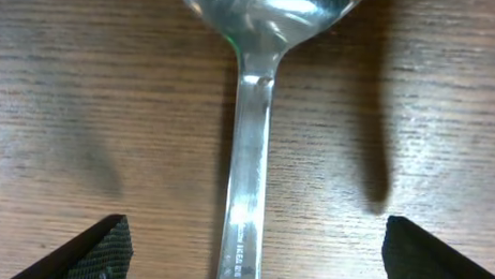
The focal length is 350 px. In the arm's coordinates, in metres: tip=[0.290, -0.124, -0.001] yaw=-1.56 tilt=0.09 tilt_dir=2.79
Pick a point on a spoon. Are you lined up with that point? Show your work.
Spoon: at (253, 117)
Where the gripper would land: (252, 228)
Error right in the image ≈ 0.000 m
Error up in the image ≈ 0.034 m
Image right, in the arm's axes = (cos(yaw), sin(yaw)) = (cos(-1.56), sin(-1.56)) = (0.011, -1.000)
Image up, in the arm's axes = (-sin(yaw), cos(yaw)) = (1.000, 0.011)
Move = error right · image right + error up · image up = 0.000 · (0.011, -1.000) + 0.034 · (1.000, 0.011) = (0.034, 0.000) m
New position = tip + move = (0.290, -0.124) + (0.034, 0.000) = (0.324, -0.124) m
Length of the move = √(0.034² + 0.000²) = 0.034 m
Lined up (within 0.02 m)? 0.034 ≥ 0.02, so no
